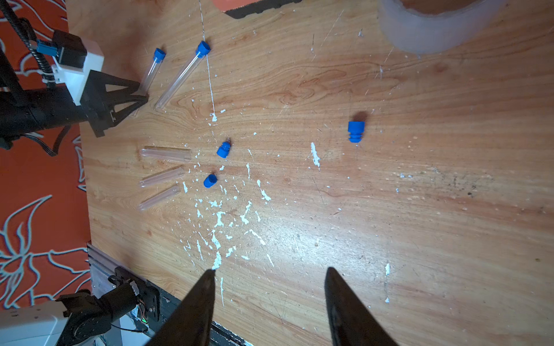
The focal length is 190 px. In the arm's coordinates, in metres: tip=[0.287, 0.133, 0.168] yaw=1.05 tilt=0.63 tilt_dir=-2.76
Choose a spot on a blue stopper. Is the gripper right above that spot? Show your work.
Blue stopper: at (356, 126)
Spot straight below the gripper: (338, 204)
Error right in the image ≈ 0.018 m
Error up in the image ≈ 0.083 m
Image right, in the arm's axes = (cos(yaw), sin(yaw)) = (cos(1.05), sin(1.05)) = (0.498, 0.867)
Image up, in the arm's axes = (-sin(yaw), cos(yaw)) = (-0.867, 0.498)
Move = error right × image right + error up × image up = 0.018 × (0.498, 0.867) + 0.083 × (-0.867, 0.498) = (-0.063, 0.057) m
Goal = tip + move = (0.287, 0.133) + (-0.063, 0.057) = (0.224, 0.190) m
Distance to move = √((-0.063)² + 0.057²) = 0.085 m
Lined up (within 0.02 m)? 0.085 ≥ 0.02, so no
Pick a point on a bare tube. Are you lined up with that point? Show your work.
Bare tube: at (174, 190)
Spot straight below the gripper: (338, 204)
Error right in the image ≈ -0.312 m
Error up in the image ≈ -0.015 m, ignoring height (the point only appears above the landing spot because of the viewpoint)
Image right, in the arm's axes = (cos(yaw), sin(yaw)) = (cos(1.05), sin(1.05)) = (0.498, 0.867)
Image up, in the arm's axes = (-sin(yaw), cos(yaw)) = (-0.867, 0.498)
Move = error right × image right + error up × image up = -0.312 × (0.498, 0.867) + (-0.015) × (-0.867, 0.498) = (-0.142, -0.278) m
Goal = tip + move = (0.287, 0.133) + (-0.142, -0.278) = (0.145, -0.145) m
Distance to move = √((-0.142)² + (-0.278)²) = 0.312 m
Lined up (within 0.02 m)? 0.312 ≥ 0.02, so no
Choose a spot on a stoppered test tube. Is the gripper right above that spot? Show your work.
Stoppered test tube: at (202, 49)
Spot straight below the gripper: (338, 204)
Error right in the image ≈ -0.202 m
Error up in the image ≈ 0.202 m
Image right, in the arm's axes = (cos(yaw), sin(yaw)) = (cos(1.05), sin(1.05)) = (0.498, 0.867)
Image up, in the arm's axes = (-sin(yaw), cos(yaw)) = (-0.867, 0.498)
Move = error right × image right + error up × image up = -0.202 × (0.498, 0.867) + 0.202 × (-0.867, 0.498) = (-0.276, -0.075) m
Goal = tip + move = (0.287, 0.133) + (-0.276, -0.075) = (0.011, 0.058) m
Distance to move = √((-0.276)² + (-0.075)²) = 0.286 m
Lined up (within 0.02 m)? 0.286 ≥ 0.02, so no
